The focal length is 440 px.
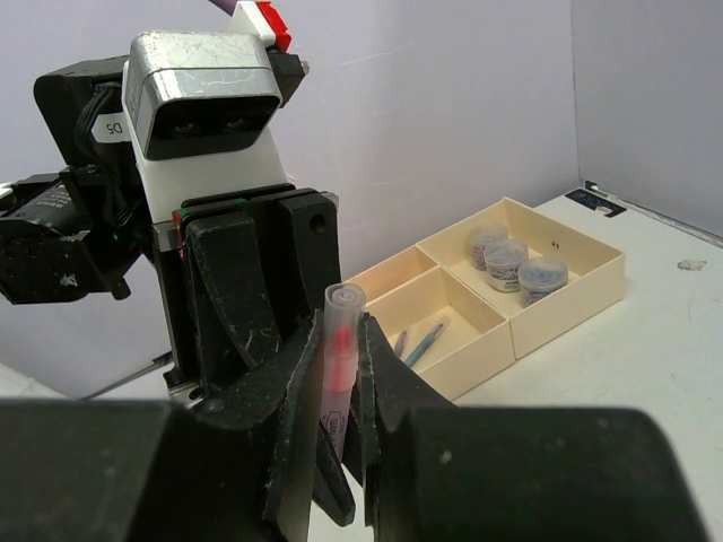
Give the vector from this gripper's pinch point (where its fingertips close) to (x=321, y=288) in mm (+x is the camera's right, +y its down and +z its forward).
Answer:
(-10, -12, 28)

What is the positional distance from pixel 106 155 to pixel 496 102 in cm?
65.5

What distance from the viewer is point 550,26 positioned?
2.239 ft

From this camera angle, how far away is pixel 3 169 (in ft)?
1.79

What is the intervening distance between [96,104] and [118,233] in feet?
0.25

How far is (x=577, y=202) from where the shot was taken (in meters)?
0.71

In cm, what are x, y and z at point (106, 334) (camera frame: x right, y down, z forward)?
(-41.4, 9.2, 71.2)

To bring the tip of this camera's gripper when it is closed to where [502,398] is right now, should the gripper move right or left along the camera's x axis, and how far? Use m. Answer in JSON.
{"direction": "right", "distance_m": 0.159}

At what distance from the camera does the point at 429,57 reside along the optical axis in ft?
2.13

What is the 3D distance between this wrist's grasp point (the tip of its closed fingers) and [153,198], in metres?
0.08

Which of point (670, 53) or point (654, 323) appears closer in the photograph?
point (654, 323)

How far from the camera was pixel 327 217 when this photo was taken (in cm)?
17.8

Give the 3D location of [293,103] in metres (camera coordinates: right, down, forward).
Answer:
(-0.098, -0.248, 0.627)

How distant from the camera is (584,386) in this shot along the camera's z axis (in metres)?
0.46

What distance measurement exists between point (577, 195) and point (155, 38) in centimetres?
73.9

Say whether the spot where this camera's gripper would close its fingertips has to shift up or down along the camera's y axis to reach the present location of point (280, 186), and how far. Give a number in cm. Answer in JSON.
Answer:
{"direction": "up", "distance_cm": 5.3}

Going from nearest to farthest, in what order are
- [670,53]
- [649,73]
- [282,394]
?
[282,394], [670,53], [649,73]

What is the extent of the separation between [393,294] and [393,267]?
83 millimetres

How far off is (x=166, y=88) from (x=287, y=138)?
0.55 m

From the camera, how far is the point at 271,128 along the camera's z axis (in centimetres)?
63.6

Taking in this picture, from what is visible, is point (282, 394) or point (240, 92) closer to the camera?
point (282, 394)

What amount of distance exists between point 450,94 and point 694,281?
423mm

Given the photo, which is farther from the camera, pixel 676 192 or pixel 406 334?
pixel 676 192

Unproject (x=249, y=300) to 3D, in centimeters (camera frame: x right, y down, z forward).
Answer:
(-4.1, 0.8, 15.9)

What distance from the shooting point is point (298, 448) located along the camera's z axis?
0.08 m

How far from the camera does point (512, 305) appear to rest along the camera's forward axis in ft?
1.88

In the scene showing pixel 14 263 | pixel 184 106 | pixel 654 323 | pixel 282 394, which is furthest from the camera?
pixel 654 323
